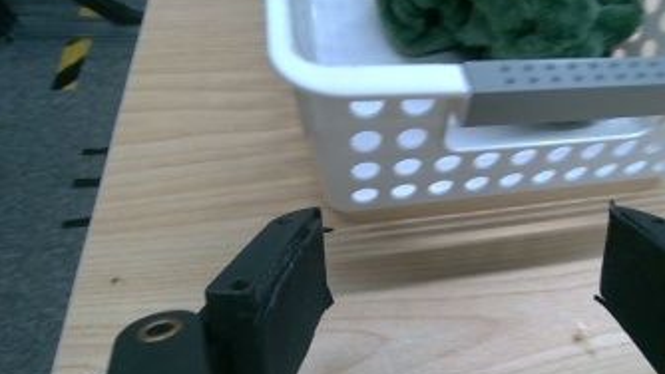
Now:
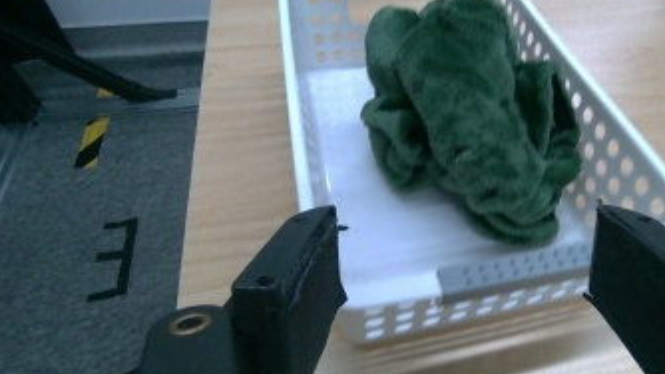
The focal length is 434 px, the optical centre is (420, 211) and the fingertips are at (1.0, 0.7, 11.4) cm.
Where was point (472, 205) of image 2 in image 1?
[501, 48]
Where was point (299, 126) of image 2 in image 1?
out of view
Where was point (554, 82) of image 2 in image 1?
out of view
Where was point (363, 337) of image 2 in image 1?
[349, 199]
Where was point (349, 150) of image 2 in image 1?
[348, 3]
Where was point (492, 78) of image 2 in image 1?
out of view
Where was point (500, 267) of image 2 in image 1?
[556, 69]
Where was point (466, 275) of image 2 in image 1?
[506, 73]
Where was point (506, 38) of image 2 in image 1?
out of view
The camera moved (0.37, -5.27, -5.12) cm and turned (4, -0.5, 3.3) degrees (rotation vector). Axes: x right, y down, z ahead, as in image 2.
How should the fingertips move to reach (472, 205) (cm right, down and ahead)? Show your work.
Match in image 1: (501, 48)
Lens distortion: small
Corrected for the turn = (501, 48) rotated by (-4, 0.5, -3.3) degrees = (495, 77)
Parallax in y = 77 − 205 = -128 px
Pixels from centre = 77 − 211 = -134 px
Depth = (focal length × move down − pixels from centre × move ahead) ÷ parallax = (434 × (-5.27) − (-134) × (-5.12)) ÷ (-128) = (-2287.18 − 686.08) ÷ (-128) = -2973.26 ÷ (-128) = 23.2 cm
Right of the camera = (x − centre x) × depth ÷ focal length = (472 − 420) × 23.2 ÷ 434 = 2.8 cm
Down from the camera = (y − centre y) × depth ÷ focal length = (205 − 211) × 23.2 ÷ 434 = -0.3 cm
From the fingertips = (right, down, depth) − fingertips = (2.8, -0.3, 23.2) − (1.0, 0.7, 11.4) = (1.8, -1.0, 11.8) cm
Between the fingers? no
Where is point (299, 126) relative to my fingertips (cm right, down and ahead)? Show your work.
Match in image 1: out of view, so can't triangulate
Depth ≈ 21.0 cm
Right of the camera = (x − centre x) × depth ÷ focal length = (299 − 420) × 21.0 ÷ 434 = -5.9 cm
Down from the camera = (y − centre y) × depth ÷ focal length = (126 − 211) × 21.0 ÷ 434 = -4.1 cm
From the fingertips = (right, down, depth) − fingertips = (-5.9, -4.1, 21.0) − (1.0, 0.7, 11.4) = (-6.9, -4.8, 9.6) cm
Between the fingers? no
